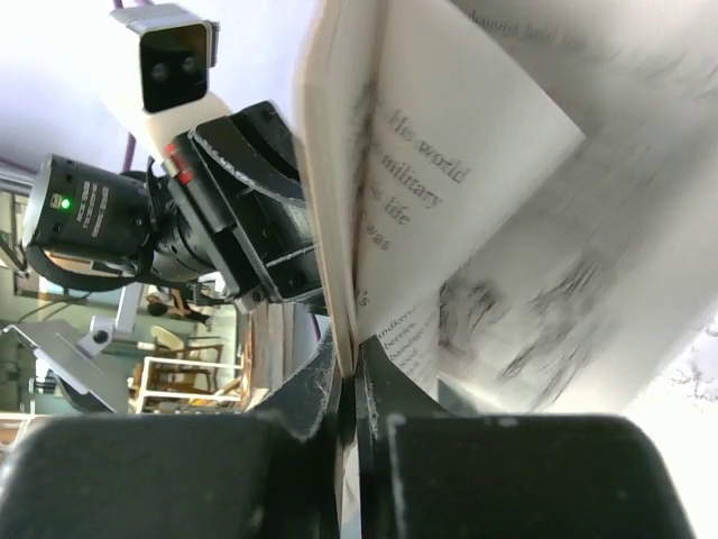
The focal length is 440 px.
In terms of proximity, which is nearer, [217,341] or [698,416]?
[698,416]

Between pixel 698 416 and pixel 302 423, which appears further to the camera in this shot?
pixel 698 416

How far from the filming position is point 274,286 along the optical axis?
0.751 feet

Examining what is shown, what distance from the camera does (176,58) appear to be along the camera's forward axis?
21.5 centimetres

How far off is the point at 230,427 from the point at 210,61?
0.799ft

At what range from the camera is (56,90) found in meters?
0.603

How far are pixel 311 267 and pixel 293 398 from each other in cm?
14.9

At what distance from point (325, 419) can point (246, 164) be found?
16.8 centimetres

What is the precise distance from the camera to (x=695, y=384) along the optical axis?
24.7cm

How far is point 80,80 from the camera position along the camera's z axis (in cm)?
59.7

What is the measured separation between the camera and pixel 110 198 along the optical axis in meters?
0.255

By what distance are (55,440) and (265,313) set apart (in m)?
0.854

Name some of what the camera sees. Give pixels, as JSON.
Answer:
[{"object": "cover", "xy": [337, 202]}, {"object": "inner pages", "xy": [482, 225]}]

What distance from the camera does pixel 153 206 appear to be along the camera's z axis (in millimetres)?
271

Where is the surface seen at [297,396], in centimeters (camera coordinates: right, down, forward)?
(-1.1, 2.4, 8.4)

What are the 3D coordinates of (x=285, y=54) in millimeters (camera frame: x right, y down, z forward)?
(-99, -301, 608)

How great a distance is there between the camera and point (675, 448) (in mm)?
249

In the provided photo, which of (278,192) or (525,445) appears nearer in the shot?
(525,445)
